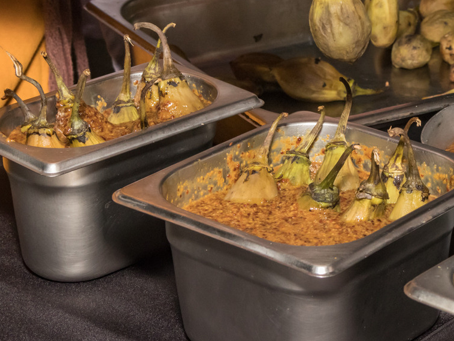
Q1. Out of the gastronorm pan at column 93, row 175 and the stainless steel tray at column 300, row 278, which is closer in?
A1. The stainless steel tray

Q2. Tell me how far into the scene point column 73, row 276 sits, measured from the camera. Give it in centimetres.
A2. Approximately 75.0 centimetres

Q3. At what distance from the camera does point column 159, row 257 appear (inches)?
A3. Approximately 30.7 inches

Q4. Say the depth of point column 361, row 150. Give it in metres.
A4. Approximately 0.736 metres

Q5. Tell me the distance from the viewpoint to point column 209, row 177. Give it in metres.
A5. Approximately 0.710 metres

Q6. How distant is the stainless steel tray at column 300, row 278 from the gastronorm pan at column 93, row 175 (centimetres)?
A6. Approximately 18.1 centimetres

